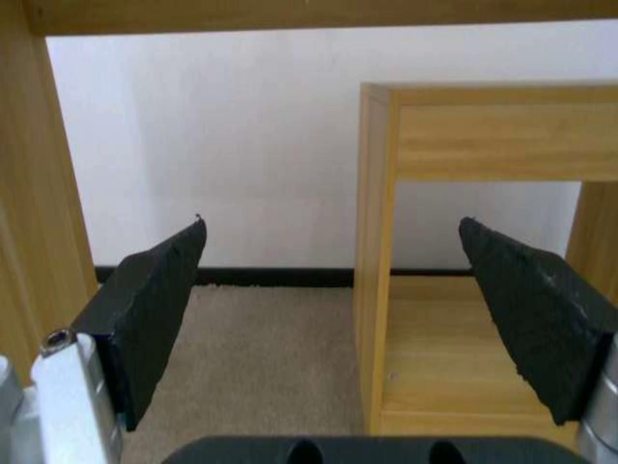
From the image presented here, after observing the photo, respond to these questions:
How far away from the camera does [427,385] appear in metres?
0.559

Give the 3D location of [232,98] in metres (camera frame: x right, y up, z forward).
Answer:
(-0.219, 0.271, 0.867)

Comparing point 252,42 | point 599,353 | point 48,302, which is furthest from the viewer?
point 252,42

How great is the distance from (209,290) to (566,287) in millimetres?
1008

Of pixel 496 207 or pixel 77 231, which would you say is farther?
pixel 496 207

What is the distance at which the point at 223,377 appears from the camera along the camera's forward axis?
711mm

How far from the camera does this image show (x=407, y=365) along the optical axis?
0.598m

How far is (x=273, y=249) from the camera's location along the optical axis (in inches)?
38.65

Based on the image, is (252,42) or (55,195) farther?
(252,42)

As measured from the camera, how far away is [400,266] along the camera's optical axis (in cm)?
97.8

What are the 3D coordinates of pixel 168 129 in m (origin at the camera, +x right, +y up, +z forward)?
(-0.413, 0.215, 0.900)

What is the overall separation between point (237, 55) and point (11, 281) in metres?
0.609

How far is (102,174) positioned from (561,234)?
1.399m

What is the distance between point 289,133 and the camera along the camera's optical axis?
2.898ft

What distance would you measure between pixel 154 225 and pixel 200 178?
0.204 m

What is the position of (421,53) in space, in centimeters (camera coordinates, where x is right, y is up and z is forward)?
(28.7, 34.1, 80.6)

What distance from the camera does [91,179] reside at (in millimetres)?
954

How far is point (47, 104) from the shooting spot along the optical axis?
23.33 inches

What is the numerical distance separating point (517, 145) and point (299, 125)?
0.579 meters

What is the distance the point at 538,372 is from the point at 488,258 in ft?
0.101

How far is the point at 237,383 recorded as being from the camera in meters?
0.701

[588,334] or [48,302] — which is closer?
[588,334]

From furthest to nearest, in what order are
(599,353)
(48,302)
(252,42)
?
(252,42)
(48,302)
(599,353)
